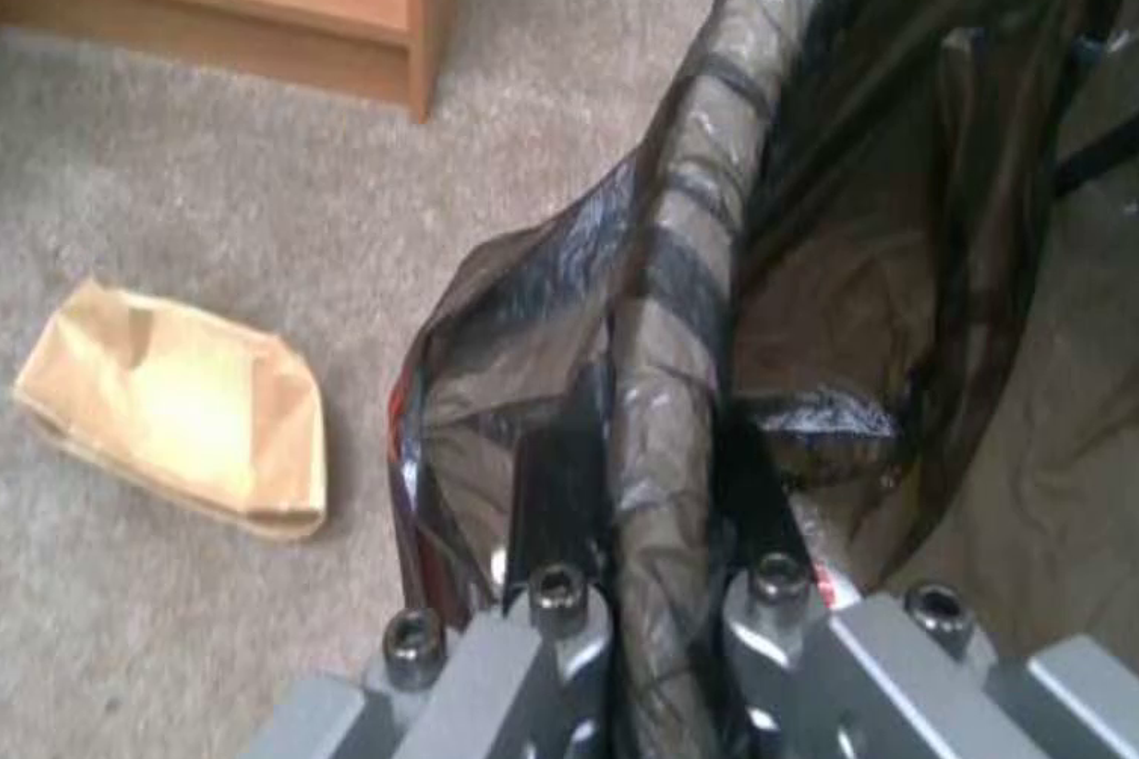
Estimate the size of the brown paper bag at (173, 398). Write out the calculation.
True span ≈ 18.0 cm
Edge pixels: (37, 345), (324, 457)
Span in pixels = √((324 − 37)² + (457 − 345)²) = 308 px
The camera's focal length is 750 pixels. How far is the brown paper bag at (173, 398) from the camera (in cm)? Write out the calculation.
Depth = focal length × true span / span in pixels = 750 × 18.0 / 308 = 43.8 cm
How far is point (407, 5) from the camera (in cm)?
59.1
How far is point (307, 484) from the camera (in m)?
0.469
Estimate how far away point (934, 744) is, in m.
0.074
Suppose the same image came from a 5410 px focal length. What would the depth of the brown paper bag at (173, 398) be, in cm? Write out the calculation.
Depth = focal length × true span / span in pixels = 5410 × 18.0 / 308 = 316.2 cm
